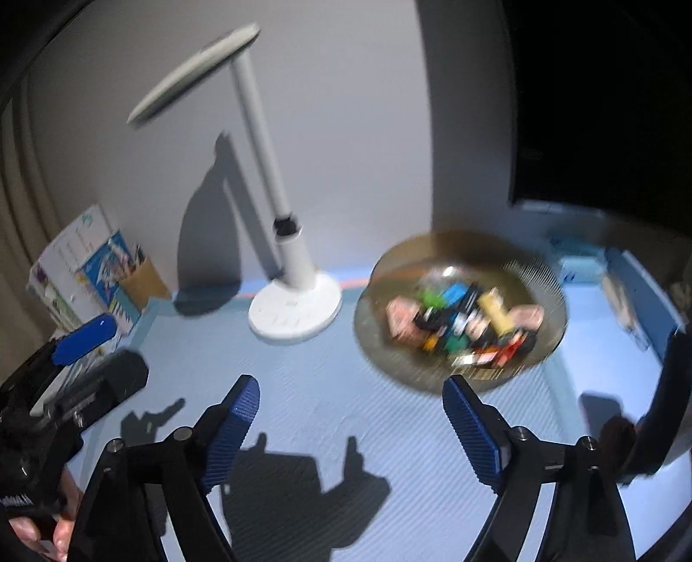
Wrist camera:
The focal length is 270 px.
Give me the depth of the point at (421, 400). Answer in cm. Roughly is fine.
29
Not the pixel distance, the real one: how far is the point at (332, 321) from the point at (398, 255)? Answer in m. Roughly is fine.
0.14
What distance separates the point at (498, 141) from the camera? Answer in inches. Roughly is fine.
12
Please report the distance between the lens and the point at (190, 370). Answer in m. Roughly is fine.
0.37
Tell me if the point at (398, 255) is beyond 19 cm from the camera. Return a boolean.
true
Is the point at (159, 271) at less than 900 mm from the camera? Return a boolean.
true
